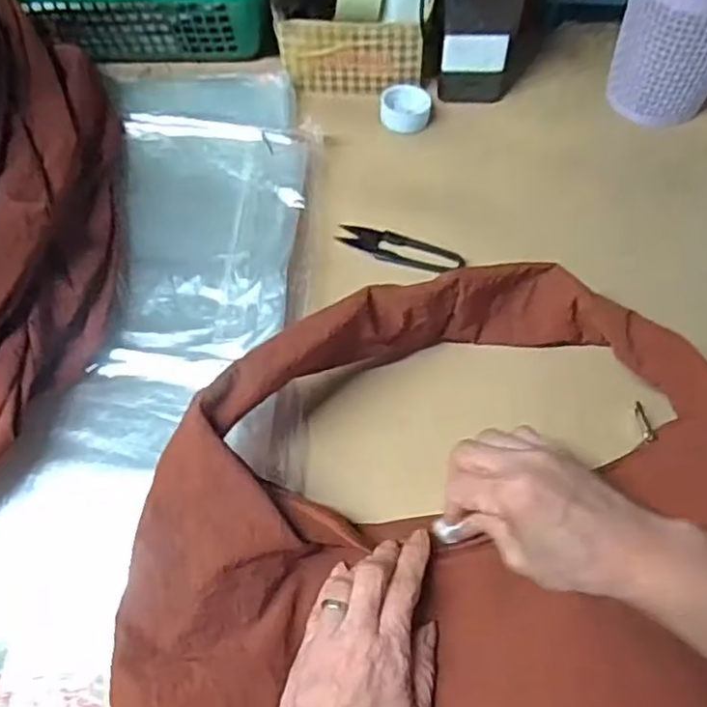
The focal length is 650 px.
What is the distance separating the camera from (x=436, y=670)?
35.5cm

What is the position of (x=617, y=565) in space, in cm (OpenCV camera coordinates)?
(13.7, 11.1, 32.8)

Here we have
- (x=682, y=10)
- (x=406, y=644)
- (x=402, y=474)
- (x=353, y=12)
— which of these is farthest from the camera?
(x=353, y=12)

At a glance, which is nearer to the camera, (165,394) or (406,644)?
(406,644)

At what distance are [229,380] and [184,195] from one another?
22.4 cm

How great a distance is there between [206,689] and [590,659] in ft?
0.682

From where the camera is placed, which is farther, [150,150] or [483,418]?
[150,150]

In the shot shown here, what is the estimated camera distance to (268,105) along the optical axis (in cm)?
59.4

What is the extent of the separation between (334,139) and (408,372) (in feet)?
0.714

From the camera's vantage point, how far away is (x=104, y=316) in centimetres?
47.9

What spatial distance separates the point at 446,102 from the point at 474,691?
484mm

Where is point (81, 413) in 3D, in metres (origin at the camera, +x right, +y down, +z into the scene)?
(-0.183, 0.042, 0.438)

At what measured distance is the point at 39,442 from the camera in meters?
0.431

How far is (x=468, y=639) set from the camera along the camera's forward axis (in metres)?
0.356

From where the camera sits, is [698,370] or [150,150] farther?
[150,150]

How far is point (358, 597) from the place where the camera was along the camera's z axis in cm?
34.7

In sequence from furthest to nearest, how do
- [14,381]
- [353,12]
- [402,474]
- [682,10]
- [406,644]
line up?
[353,12], [682,10], [402,474], [14,381], [406,644]

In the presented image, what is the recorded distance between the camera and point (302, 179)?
21.56 inches

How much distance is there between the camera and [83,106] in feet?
1.721

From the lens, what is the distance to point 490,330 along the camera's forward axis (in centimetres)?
47.6

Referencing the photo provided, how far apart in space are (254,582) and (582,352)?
0.280m

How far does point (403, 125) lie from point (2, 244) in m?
0.331

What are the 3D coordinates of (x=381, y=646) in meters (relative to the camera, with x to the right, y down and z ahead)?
(0.015, 0.159, 0.334)
